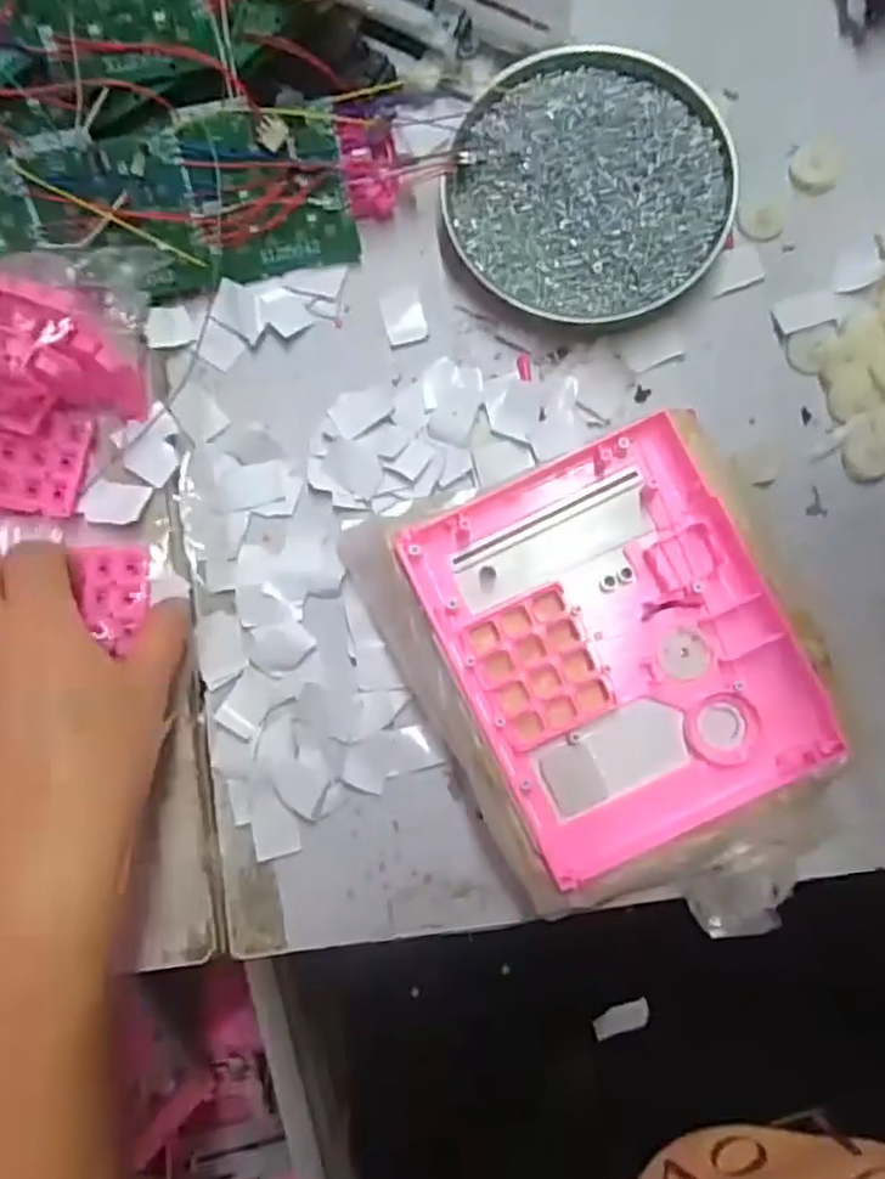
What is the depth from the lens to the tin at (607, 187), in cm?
37.9
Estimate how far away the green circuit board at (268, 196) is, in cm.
37.5
